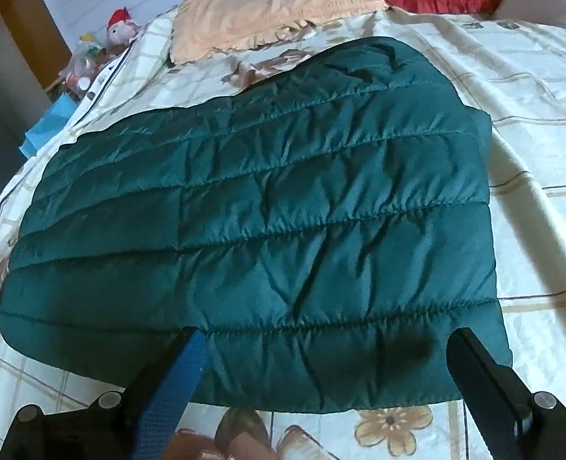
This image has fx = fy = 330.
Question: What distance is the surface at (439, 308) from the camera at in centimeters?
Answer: 12.0 centimetres.

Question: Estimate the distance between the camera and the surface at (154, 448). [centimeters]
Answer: 6.8 centimetres.

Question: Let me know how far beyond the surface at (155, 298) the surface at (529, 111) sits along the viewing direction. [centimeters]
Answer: 8.8 centimetres.

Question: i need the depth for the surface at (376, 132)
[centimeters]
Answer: 16.2 centimetres.

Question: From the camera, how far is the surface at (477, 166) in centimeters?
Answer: 14.2 centimetres.

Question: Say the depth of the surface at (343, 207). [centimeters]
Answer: 14.7 centimetres.

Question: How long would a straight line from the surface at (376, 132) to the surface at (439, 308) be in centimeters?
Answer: 9.5 centimetres.

